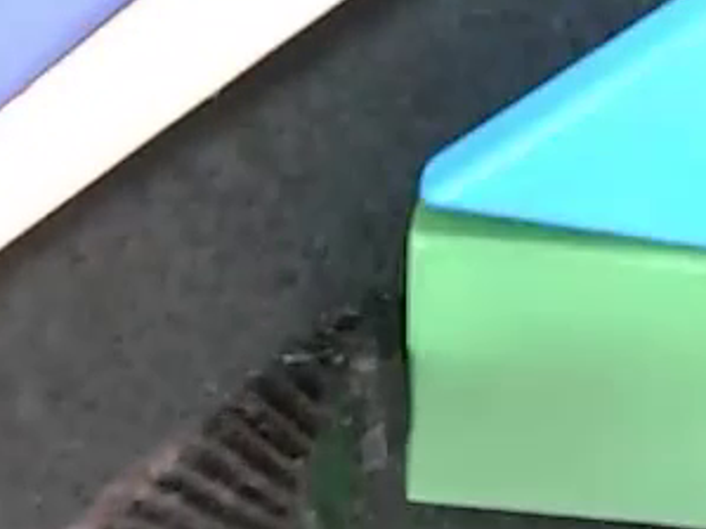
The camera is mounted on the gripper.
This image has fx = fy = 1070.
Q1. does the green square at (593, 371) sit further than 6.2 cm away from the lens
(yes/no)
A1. yes

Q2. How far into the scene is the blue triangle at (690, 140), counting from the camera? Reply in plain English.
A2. I'd estimate 9.5 cm.

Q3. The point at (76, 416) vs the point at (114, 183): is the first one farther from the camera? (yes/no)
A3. yes

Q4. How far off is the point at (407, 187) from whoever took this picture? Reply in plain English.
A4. The depth is 11.1 cm.

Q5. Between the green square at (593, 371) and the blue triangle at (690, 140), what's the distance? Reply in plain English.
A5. Just about 3.0 cm.

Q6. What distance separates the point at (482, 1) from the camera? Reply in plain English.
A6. It's 9.7 cm away.

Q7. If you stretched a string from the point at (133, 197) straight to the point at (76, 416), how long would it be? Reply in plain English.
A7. They're about 3.4 cm apart.

